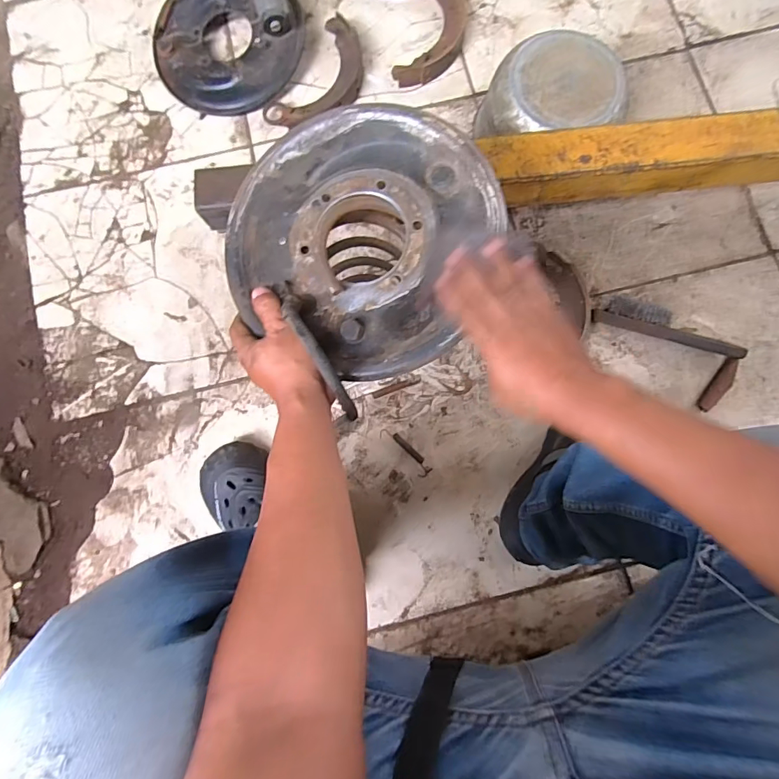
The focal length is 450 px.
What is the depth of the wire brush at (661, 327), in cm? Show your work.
Edge pixels: (592, 309), (747, 350)
Physical size parallel to the image plane ≈ 25.4 cm
Apparent size = √((747 - 592)² + (350 - 309)²) = 160 px
Depth = focal length · physical size / apparent size = 450 · 25.4 / 160 = 71.4 cm
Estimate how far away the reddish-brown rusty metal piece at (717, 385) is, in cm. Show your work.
Edge pixels: (738, 359), (701, 411)
Physical size parallel to the image plane ≈ 10.1 cm
Apparent size = √((738 - 701)² + (411 - 359)²) = 64 px
Depth = focal length · physical size / apparent size = 450 · 10.1 / 64 = 71.0 cm
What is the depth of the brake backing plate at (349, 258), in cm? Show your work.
Edge pixels: (226, 230), (509, 230)
Physical size parallel to the image plane ≈ 27.4 cm
Apparent size = 509 - 226 = 283 px
Depth = focal length · physical size / apparent size = 450 · 27.4 / 283 = 43.6 cm
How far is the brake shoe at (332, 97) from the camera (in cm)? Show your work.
Edge pixels: (346, 20), (272, 125)
Physical size parallel to the image plane ≈ 22.7 cm
Apparent size = √((346 - 272)² + (125 - 20)²) = 128 px
Depth = focal length · physical size / apparent size = 450 · 22.7 / 128 = 79.8 cm
